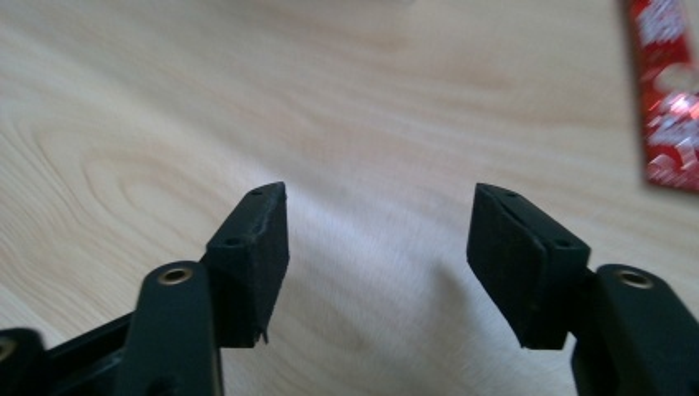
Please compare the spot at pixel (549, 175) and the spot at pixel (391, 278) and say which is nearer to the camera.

The spot at pixel (391, 278)

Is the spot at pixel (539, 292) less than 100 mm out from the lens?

Yes

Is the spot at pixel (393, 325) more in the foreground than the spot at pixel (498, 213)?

No

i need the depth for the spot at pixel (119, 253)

119 mm

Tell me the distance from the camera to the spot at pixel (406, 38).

175 mm

